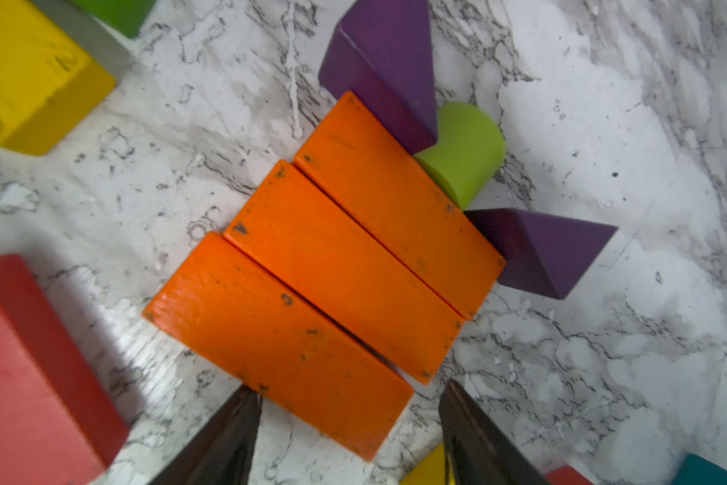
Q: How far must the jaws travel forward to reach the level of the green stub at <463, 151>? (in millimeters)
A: approx. 44 mm
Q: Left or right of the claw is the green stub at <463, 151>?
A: right
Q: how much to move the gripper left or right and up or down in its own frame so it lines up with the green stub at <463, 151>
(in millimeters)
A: 40 mm right, 70 mm up
